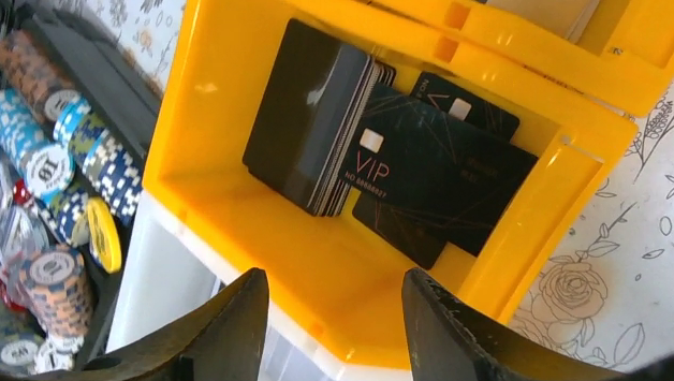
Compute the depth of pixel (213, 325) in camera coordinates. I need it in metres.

0.093

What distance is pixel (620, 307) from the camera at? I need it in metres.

0.191

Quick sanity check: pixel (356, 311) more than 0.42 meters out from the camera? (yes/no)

No

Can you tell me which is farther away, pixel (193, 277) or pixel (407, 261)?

pixel (193, 277)

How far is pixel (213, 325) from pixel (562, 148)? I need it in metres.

0.128

